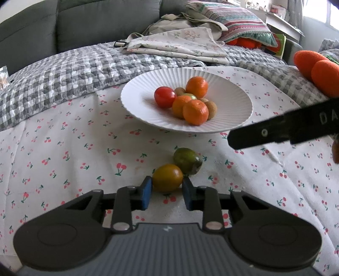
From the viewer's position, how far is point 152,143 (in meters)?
0.211

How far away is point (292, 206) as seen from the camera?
5.36 inches

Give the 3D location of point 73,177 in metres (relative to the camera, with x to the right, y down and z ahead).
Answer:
(-0.118, 0.044, 0.168)

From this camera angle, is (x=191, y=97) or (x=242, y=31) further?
(x=242, y=31)

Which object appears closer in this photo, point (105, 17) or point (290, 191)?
point (290, 191)

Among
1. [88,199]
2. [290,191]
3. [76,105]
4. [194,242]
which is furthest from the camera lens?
[76,105]

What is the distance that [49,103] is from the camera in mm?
270

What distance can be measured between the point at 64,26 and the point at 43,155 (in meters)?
0.774

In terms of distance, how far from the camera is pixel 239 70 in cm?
38.1

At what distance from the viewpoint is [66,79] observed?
287 mm

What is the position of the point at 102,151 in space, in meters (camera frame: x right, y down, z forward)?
(-0.087, 0.012, 0.198)

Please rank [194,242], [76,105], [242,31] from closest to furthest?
[194,242] < [76,105] < [242,31]

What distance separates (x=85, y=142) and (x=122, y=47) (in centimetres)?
41.0

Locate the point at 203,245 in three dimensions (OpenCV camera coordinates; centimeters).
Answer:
(1.3, 3.8, 4.9)

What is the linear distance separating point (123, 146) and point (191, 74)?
0.700 feet

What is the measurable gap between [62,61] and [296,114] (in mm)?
556

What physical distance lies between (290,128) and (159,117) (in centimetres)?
16.3

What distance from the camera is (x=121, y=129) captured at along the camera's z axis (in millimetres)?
230

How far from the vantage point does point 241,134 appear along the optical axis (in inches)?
4.80

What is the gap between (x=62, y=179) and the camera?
166 millimetres

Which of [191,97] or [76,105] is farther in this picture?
[76,105]

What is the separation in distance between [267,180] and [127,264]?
18.9 centimetres

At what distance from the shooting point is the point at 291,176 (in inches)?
6.62
